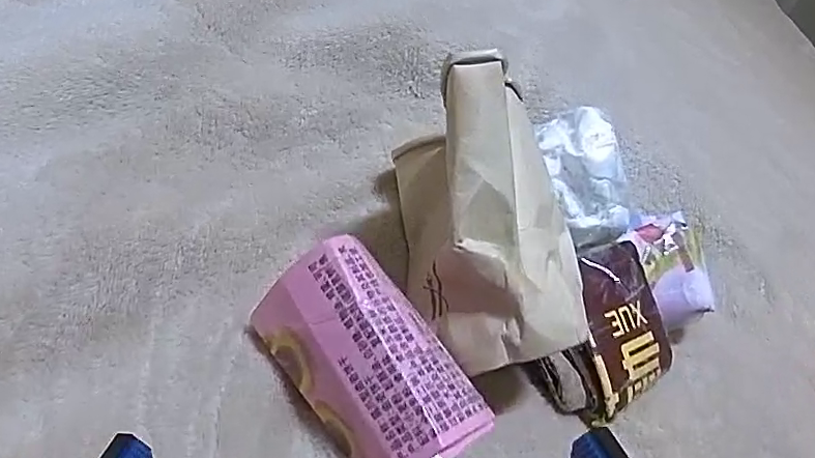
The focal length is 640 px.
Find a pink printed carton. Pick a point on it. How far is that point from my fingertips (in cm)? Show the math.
Where the fingertips would meet: pixel (367, 446), depth ~ 13.1 cm
Pink printed carton: pixel (374, 360), depth ~ 14.9 cm
Ahead = object depth - fingertip depth = 14.9 - 13.1 = 1.8 cm
Right of the fingertips ~ 0.2 cm
Down from the fingertips ~ -1.6 cm
Straight-line distance = sqrt(ahead**2 + right**2 + down**2) = sqrt(1.8**2 + 0.2**2 + (-1.6)**2) = 2.4 cm
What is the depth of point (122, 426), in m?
0.138
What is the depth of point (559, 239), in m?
0.188
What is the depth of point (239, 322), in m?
0.170
